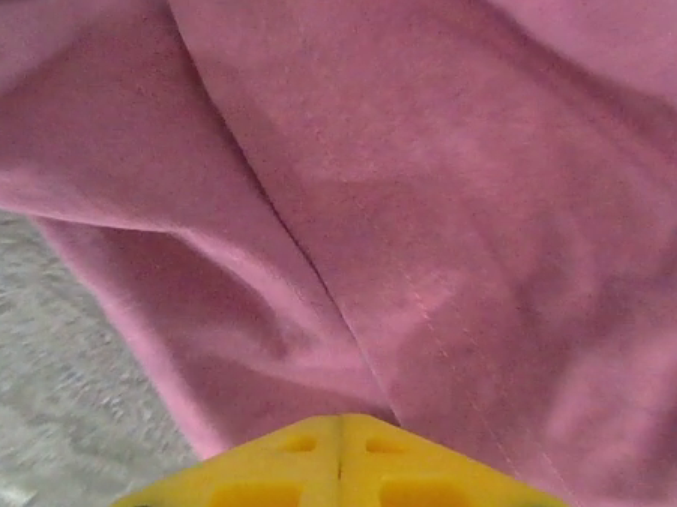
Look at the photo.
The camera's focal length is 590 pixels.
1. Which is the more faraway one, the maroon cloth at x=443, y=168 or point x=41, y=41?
maroon cloth at x=443, y=168
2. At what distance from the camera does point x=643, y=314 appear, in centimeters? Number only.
13.4
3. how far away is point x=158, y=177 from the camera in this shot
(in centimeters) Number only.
11.2
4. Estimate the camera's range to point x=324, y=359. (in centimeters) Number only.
12.4
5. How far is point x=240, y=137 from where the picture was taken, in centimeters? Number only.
12.0
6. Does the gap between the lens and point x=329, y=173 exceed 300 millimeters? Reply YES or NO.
NO
